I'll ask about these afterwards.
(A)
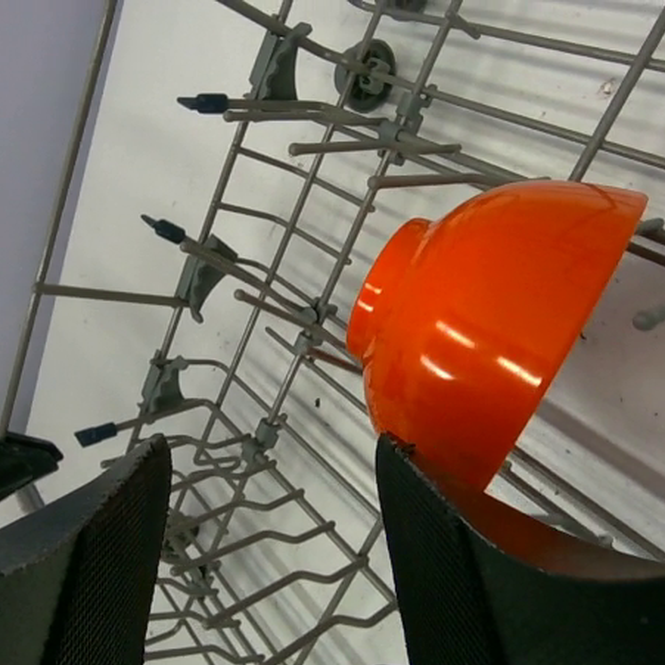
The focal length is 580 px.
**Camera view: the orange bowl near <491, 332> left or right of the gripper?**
Confirmed: right.

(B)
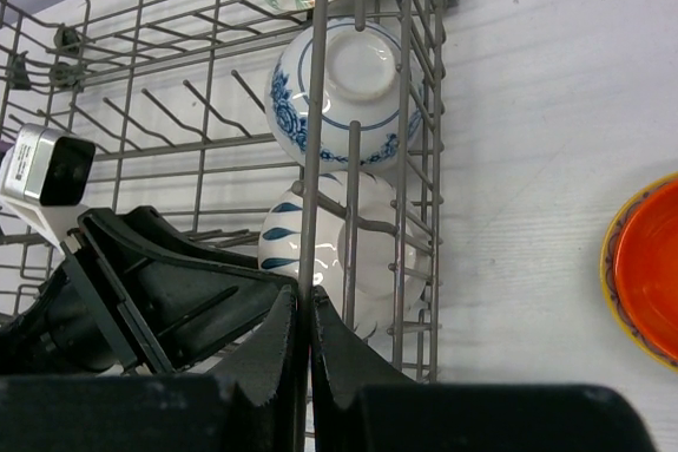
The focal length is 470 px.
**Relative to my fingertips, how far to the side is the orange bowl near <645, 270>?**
7.6 inches right, roughly.

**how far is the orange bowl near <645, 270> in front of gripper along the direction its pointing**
The orange bowl near <645, 270> is 2.7 inches ahead.

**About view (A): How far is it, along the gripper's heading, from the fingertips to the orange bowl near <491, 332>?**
It's 0.3 inches.

